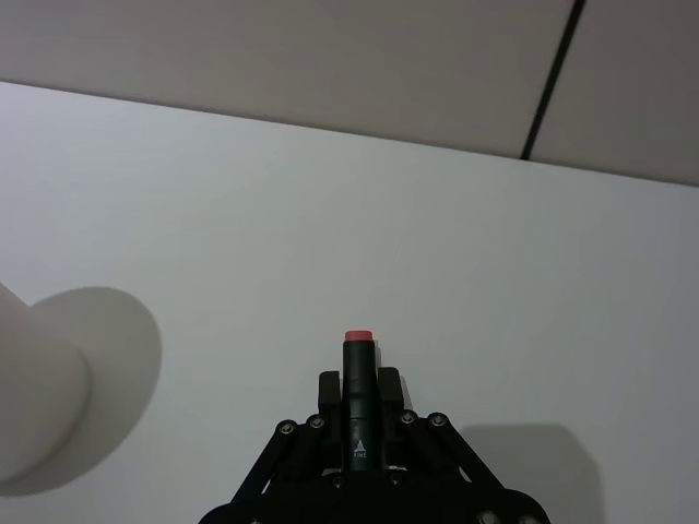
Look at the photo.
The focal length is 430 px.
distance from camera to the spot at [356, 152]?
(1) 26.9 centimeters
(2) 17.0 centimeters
1

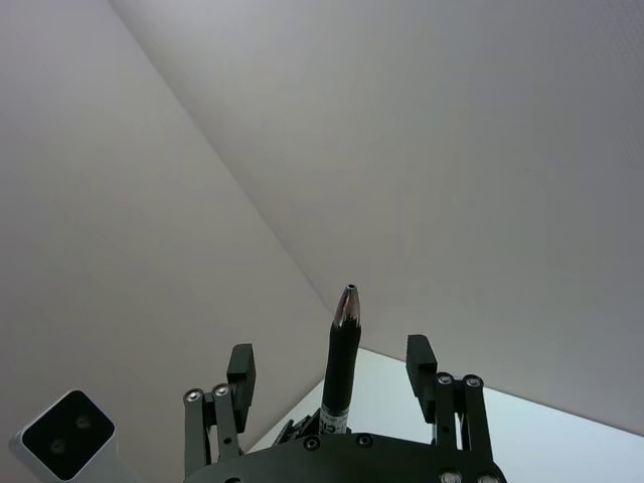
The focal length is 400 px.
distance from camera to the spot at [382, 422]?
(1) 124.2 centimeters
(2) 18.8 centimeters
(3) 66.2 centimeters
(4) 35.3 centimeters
3

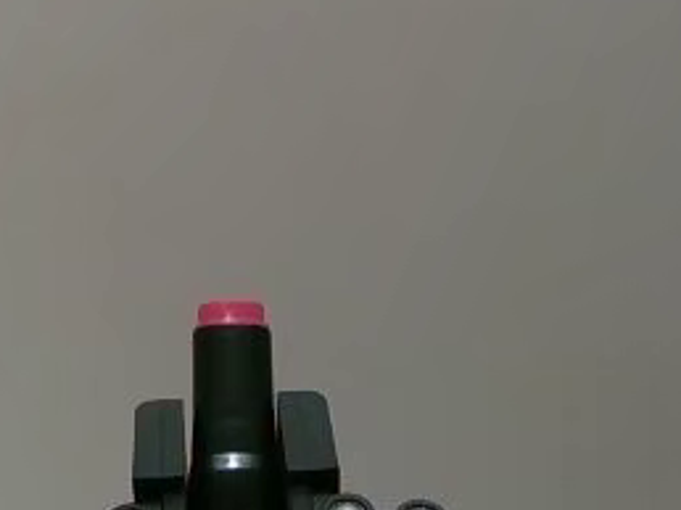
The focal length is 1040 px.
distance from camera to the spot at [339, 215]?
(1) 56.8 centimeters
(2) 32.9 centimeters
2

